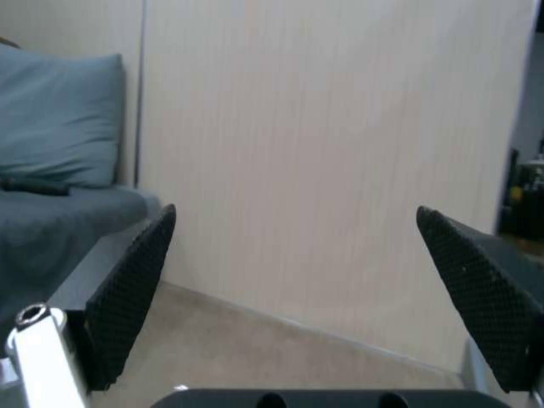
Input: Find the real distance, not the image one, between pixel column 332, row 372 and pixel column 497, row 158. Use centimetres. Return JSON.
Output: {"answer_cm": 72.3}
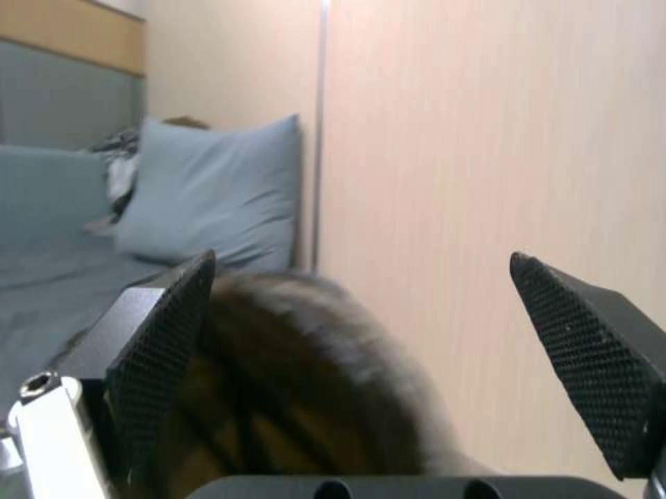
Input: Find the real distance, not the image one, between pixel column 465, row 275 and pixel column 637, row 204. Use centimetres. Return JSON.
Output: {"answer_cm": 31.6}
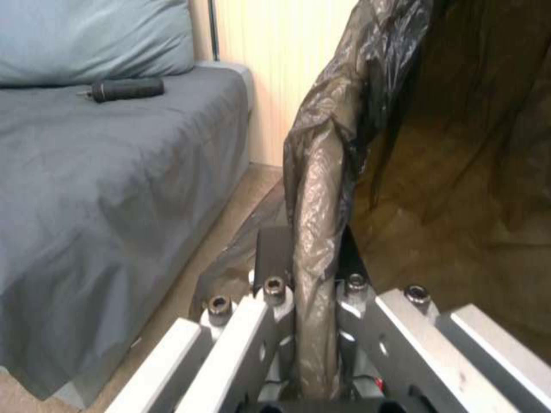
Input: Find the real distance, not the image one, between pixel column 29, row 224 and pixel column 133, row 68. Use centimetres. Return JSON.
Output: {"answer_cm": 53.2}
